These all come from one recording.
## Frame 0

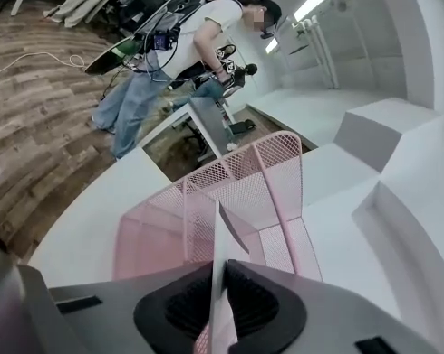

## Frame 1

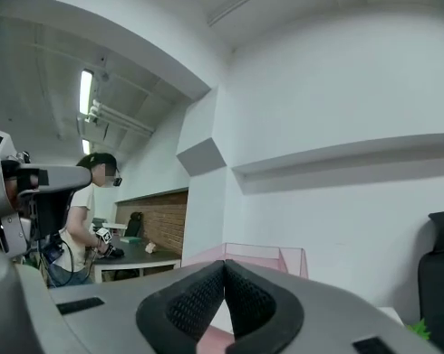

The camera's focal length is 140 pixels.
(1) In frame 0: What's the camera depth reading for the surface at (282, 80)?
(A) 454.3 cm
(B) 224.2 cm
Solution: A
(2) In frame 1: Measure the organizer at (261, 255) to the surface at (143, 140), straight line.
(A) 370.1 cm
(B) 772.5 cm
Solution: A
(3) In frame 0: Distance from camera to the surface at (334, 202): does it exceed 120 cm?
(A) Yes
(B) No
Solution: B
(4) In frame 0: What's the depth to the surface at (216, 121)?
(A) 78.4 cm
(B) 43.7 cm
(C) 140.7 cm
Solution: C
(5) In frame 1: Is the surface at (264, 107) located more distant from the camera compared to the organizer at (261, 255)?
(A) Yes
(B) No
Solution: A
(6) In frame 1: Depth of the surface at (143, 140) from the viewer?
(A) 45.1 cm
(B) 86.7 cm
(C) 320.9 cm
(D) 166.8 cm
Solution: C
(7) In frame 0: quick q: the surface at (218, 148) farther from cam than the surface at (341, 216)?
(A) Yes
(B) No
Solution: A
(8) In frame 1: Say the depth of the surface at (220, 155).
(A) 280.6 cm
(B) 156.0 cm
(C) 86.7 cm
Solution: C
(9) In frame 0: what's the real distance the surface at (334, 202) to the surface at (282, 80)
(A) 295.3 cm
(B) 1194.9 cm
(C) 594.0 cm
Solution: C
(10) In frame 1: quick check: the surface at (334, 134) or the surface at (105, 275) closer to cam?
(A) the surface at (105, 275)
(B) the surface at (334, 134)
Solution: B
